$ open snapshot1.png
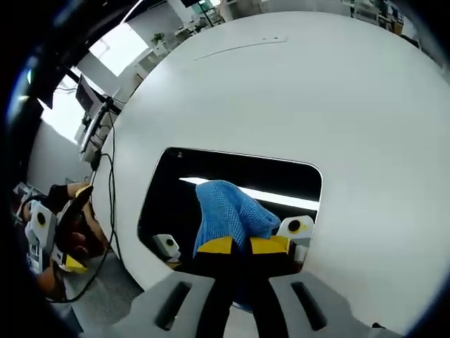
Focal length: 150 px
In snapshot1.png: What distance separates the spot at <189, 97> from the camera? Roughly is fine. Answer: 27 centimetres
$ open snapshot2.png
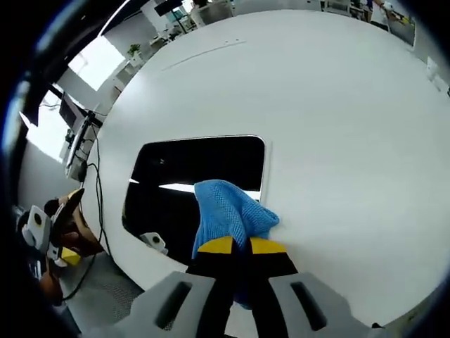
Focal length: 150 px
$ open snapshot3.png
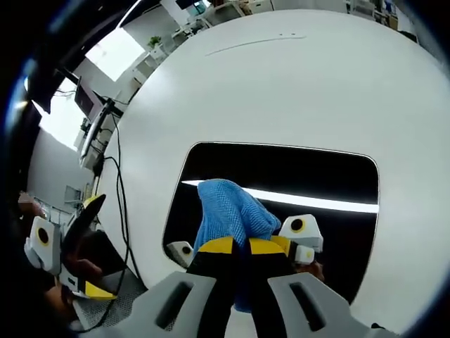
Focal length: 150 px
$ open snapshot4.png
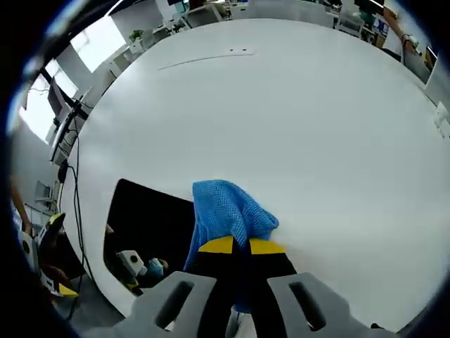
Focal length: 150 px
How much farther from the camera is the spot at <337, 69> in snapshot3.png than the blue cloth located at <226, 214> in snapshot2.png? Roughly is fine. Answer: 4 centimetres
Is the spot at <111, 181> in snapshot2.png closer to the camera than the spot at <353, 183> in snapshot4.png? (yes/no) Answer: no
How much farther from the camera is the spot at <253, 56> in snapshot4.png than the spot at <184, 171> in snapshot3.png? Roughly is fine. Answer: 7 centimetres
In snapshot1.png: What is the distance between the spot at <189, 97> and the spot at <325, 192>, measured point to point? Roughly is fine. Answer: 29 centimetres
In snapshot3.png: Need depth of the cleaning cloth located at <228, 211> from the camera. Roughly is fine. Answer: 11 centimetres
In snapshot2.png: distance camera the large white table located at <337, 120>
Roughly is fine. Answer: 14 centimetres
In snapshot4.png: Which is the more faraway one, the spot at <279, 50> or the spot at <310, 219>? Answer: the spot at <279, 50>
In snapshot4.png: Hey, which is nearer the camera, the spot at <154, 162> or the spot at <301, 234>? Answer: the spot at <301, 234>
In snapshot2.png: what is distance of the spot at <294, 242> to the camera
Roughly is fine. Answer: 12 centimetres
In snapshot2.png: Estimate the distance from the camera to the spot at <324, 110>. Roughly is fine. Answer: 15 centimetres
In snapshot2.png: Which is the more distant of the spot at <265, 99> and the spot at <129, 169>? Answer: the spot at <129, 169>
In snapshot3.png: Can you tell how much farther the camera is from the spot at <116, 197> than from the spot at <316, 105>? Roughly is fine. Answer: 12 centimetres
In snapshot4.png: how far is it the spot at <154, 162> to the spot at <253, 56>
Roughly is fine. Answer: 30 centimetres
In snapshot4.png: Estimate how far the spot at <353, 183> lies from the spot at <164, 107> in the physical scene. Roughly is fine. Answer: 32 centimetres
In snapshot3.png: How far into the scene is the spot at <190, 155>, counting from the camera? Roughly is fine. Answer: 20 centimetres
